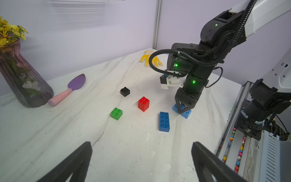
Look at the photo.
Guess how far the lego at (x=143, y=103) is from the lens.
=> 0.388m
